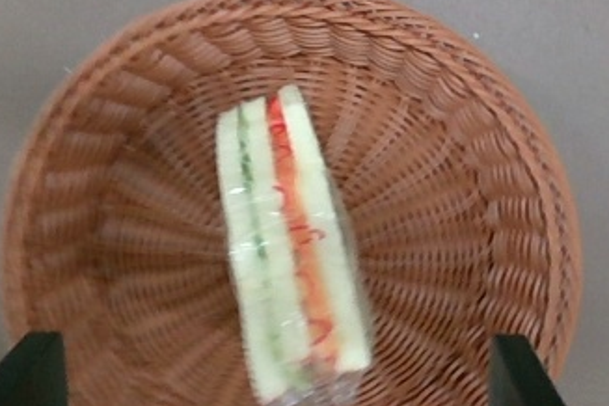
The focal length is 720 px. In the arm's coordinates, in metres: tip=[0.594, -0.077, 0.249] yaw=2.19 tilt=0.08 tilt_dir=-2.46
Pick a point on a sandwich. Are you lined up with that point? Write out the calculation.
Sandwich: at (289, 250)
Going straight down, the gripper lands at: (310, 197)
Error right in the picture: about -0.009 m
Error up in the picture: about -0.021 m
Picture right, in the arm's axes = (cos(yaw), sin(yaw)) = (cos(2.19), sin(2.19)) = (-0.580, 0.814)
Picture up, in the arm's axes = (-sin(yaw), cos(yaw)) = (-0.814, -0.580)
Move = error right * picture right + error up * picture up = -0.009 * (-0.580, 0.814) + (-0.021) * (-0.814, -0.580) = (0.022, 0.005) m
Goal = tip + move = (0.594, -0.077) + (0.022, 0.005) = (0.616, -0.072) m
Length of the move = sqrt(0.022^2 + 0.005^2) = 0.023 m
Lined up (within 0.02 m)? 0.023 >= 0.02, so no
